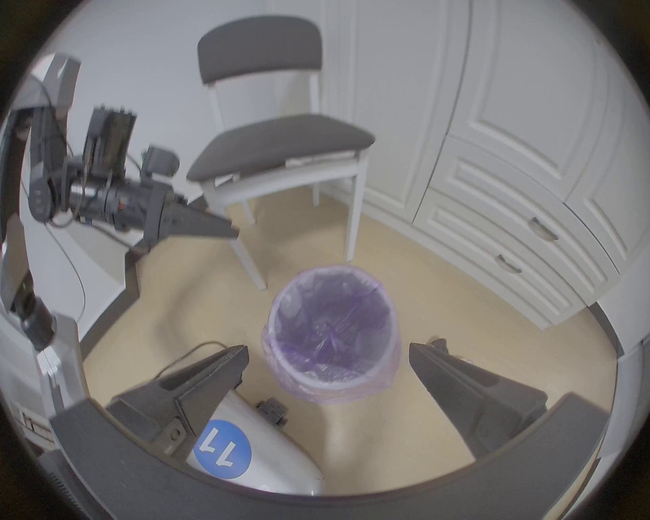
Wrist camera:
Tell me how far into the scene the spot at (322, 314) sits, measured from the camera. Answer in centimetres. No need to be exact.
40 centimetres
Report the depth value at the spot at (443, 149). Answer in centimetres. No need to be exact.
40 centimetres
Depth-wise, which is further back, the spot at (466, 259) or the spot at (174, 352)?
the spot at (466, 259)
